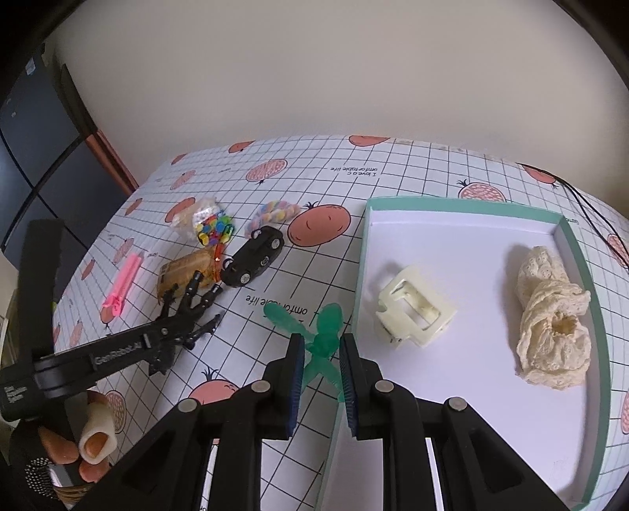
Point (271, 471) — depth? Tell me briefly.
The distance from the camera to point (271, 471) is 138 millimetres.
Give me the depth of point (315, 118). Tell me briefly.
In camera coordinates, point (315, 118) has a depth of 399 millimetres.
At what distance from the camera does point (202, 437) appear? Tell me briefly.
The camera's distance to point (202, 437) comes out to 61 millimetres.
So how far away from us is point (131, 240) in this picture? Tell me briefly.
The distance between the lens and point (131, 240) is 393 millimetres.
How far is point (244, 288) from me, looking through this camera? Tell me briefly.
Point (244, 288) has a depth from the camera of 240 millimetres.
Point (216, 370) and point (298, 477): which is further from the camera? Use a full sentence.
Seen from the camera, of point (216, 370) and point (298, 477) the further one is point (216, 370).
